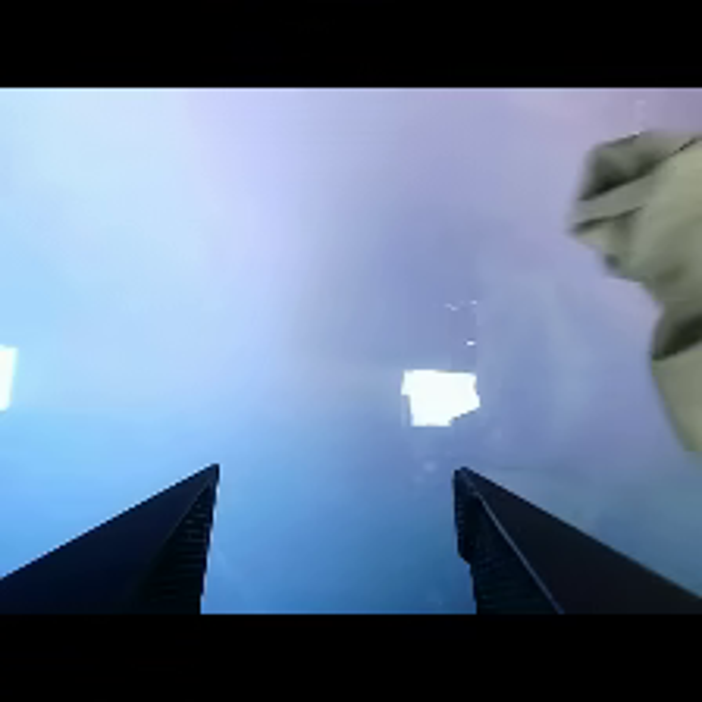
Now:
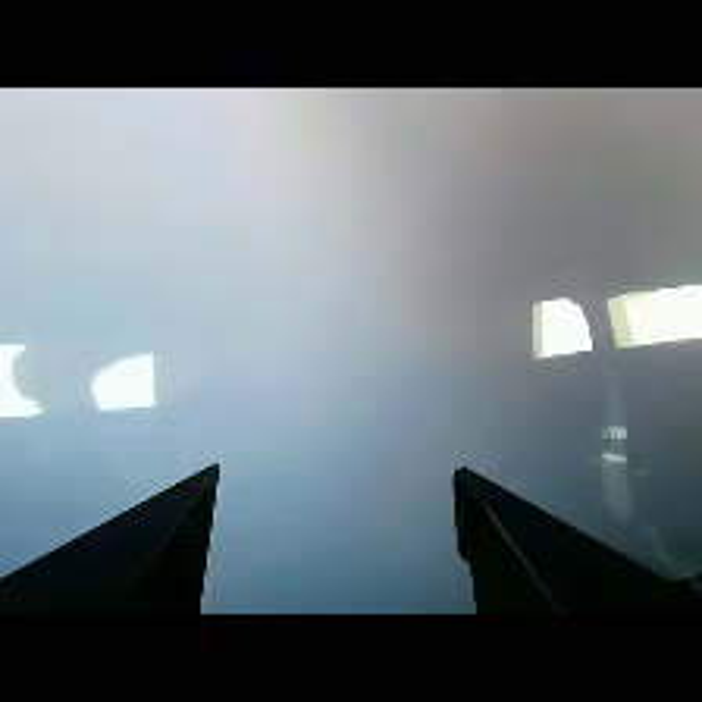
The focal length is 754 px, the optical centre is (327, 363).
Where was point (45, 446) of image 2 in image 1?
out of view
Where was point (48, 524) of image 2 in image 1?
out of view
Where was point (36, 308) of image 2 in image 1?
out of view
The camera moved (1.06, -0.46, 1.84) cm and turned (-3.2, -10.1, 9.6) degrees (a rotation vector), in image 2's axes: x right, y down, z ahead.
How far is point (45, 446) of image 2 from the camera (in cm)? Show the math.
Same point in image 1: out of view, so can't triangulate
Depth ≈ 32.9 cm
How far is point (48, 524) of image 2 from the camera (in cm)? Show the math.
Same point in image 1: out of view, so can't triangulate
Depth ≈ 33.7 cm
